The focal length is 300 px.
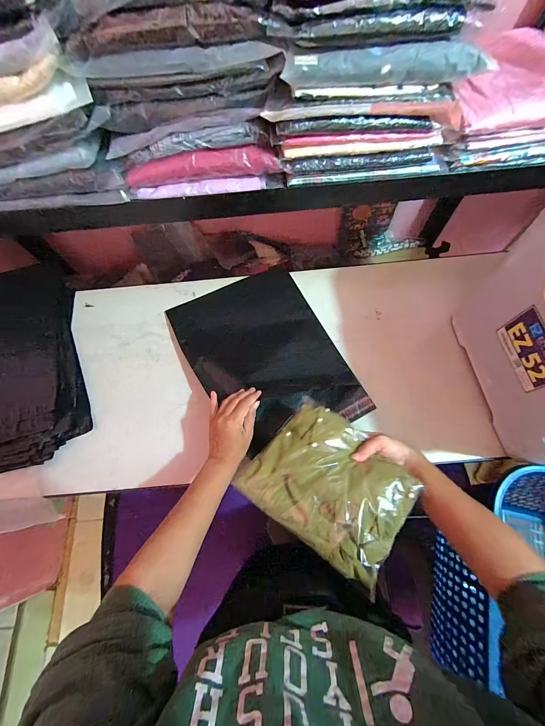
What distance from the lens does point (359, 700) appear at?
234 millimetres

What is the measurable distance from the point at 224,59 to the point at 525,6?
0.695m

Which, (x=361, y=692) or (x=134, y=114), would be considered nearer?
(x=361, y=692)

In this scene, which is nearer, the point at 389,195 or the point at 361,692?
the point at 361,692

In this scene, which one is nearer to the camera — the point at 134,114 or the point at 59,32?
the point at 59,32

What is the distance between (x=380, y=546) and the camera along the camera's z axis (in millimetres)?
390

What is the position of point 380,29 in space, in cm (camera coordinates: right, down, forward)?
(13.2, -40.6, 35.8)

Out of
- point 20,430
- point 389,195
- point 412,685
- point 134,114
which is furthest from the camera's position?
point 389,195

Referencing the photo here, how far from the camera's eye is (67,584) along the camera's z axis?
1089mm

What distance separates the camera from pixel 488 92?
0.469m

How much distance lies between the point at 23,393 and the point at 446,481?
76.0 cm

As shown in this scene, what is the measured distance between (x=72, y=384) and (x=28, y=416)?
93mm

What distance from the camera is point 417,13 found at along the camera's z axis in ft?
1.153

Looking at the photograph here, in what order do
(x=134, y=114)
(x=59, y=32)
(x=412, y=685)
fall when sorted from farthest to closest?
(x=134, y=114) → (x=59, y=32) → (x=412, y=685)

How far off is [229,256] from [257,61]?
759mm

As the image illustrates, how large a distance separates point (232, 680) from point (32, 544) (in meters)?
1.134

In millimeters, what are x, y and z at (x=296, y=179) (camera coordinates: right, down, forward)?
(41, -315, 506)

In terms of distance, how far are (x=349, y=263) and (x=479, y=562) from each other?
107.9 centimetres

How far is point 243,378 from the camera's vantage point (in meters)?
0.565

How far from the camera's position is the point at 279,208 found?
3.602 feet

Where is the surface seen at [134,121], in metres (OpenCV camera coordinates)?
(-0.203, -0.355, 0.433)

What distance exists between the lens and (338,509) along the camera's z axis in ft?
1.335

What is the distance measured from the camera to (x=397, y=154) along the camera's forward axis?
0.485 metres
